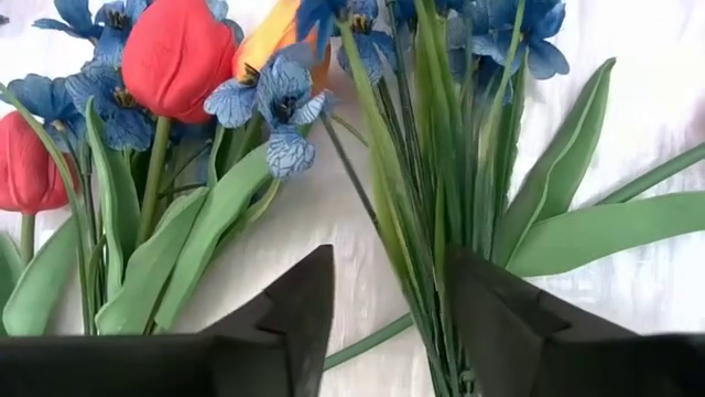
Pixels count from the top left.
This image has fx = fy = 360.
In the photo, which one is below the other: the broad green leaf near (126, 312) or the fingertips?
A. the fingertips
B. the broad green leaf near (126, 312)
B.
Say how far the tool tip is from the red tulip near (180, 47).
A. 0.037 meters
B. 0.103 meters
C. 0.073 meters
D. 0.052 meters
B.
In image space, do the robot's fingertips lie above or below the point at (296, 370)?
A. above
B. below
A.
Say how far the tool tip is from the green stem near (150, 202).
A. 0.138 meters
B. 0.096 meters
B.
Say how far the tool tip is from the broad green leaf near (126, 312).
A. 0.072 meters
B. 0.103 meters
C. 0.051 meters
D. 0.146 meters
B.
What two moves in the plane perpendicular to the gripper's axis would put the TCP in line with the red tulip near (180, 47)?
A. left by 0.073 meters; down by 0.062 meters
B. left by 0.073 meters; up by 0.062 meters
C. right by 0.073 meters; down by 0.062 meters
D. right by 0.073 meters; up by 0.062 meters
B.
